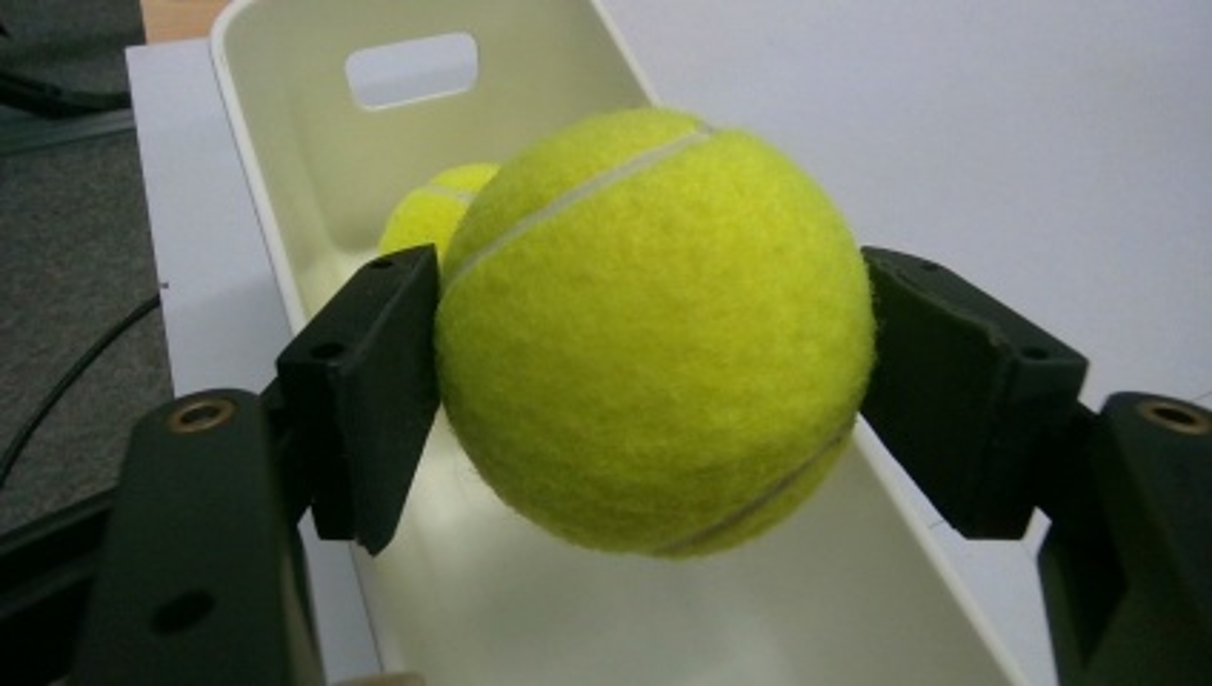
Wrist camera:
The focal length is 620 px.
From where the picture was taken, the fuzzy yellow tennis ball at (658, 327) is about 0.078 metres away.
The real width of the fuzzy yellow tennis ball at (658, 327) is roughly 0.065 metres.
